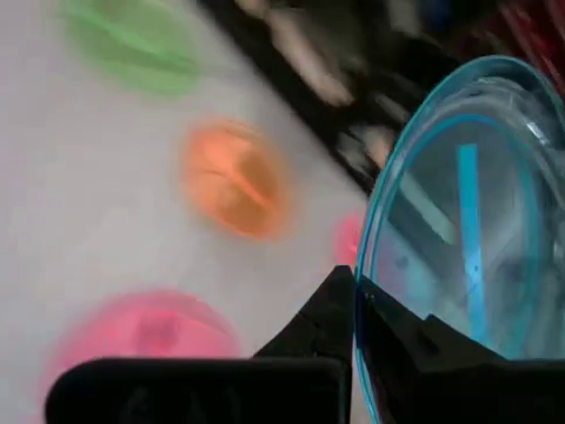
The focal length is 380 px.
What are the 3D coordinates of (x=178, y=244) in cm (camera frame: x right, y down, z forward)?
(-10.3, 3.2, 38.6)

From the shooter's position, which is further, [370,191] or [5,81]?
[370,191]

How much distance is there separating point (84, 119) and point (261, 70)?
0.930ft

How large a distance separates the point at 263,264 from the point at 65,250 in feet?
0.657

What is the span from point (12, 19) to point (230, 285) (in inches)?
12.68

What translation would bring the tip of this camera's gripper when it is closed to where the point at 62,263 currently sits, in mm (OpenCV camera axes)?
(-194, 22, 207)

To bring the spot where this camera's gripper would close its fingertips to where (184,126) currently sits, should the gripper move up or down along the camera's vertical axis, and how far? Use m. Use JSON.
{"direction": "up", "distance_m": 0.117}

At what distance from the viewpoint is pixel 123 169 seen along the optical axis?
0.379m

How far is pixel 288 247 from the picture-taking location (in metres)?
0.480

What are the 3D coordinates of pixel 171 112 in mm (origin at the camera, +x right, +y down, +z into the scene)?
(-126, -114, 444)

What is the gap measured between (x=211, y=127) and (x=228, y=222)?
12.2 cm

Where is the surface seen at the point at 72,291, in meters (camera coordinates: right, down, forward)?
(-0.166, 0.063, 0.312)

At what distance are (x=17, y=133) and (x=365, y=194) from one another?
47.9 centimetres

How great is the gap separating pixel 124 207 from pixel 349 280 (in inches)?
12.54

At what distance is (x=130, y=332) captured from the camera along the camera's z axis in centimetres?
32.6

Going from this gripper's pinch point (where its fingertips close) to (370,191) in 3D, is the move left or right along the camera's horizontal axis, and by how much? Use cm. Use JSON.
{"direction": "right", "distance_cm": 13.2}

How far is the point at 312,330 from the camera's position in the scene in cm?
6.7

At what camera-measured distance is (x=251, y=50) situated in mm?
557

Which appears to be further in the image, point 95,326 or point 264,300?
point 264,300

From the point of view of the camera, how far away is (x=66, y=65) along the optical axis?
0.382m

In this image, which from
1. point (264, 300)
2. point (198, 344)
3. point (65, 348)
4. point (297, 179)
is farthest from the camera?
point (297, 179)

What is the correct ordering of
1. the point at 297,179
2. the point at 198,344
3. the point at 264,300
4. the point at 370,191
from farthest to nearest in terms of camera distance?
the point at 370,191 > the point at 297,179 > the point at 264,300 > the point at 198,344

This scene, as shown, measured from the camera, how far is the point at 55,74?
37.2 cm

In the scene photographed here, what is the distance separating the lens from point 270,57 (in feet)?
1.918

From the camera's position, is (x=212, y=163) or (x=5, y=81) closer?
(x=5, y=81)

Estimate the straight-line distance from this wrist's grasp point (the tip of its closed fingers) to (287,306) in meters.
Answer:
0.348

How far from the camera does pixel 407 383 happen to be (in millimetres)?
59
